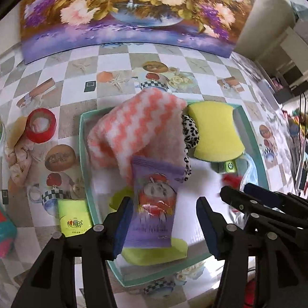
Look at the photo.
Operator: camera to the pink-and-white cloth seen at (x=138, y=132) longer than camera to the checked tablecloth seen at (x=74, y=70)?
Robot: no
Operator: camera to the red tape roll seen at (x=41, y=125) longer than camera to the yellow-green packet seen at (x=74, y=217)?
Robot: yes
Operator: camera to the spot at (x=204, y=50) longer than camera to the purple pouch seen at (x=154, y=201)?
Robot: yes
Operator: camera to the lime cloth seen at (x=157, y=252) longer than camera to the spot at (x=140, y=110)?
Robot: yes
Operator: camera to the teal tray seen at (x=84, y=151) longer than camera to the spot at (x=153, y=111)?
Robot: yes
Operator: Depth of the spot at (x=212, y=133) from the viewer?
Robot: about 19.7 centimetres
